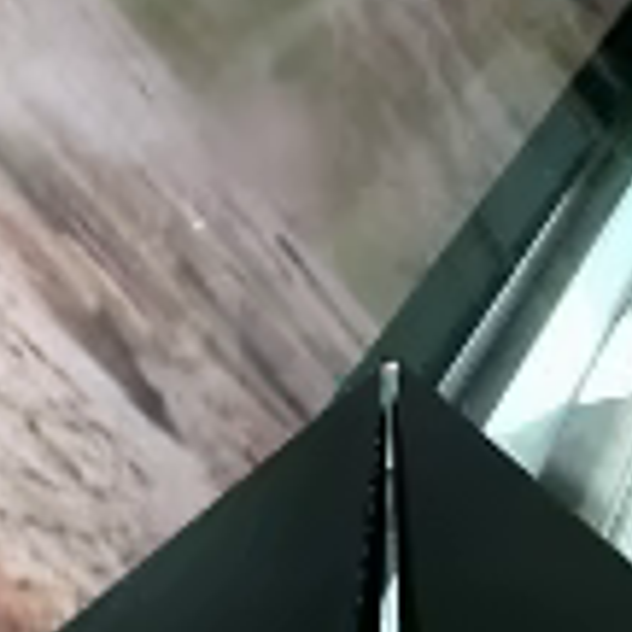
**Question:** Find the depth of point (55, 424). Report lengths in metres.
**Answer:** 0.518m

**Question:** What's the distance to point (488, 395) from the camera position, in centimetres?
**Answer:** 70.7cm

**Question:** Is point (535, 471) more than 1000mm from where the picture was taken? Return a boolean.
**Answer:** false

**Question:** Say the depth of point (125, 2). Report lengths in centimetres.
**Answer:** 59.2cm

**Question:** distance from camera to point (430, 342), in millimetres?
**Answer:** 687mm

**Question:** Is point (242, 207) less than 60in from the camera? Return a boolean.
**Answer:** true

